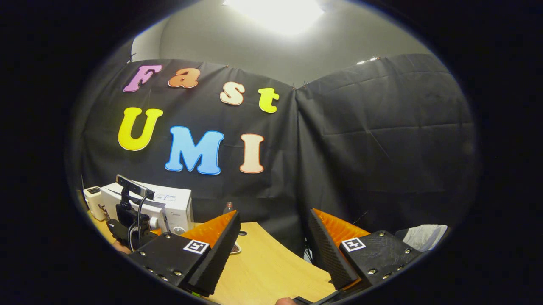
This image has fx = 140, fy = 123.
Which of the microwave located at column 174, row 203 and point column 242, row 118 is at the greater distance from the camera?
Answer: Point column 242, row 118.
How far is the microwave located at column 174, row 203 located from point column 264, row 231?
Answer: Approx. 506 mm.
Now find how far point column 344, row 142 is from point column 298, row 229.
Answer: Approx. 757 mm.
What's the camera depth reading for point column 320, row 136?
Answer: Approx. 907 mm.
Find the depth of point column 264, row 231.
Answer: Approx. 652 mm.
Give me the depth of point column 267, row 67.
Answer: Approx. 1365 mm.
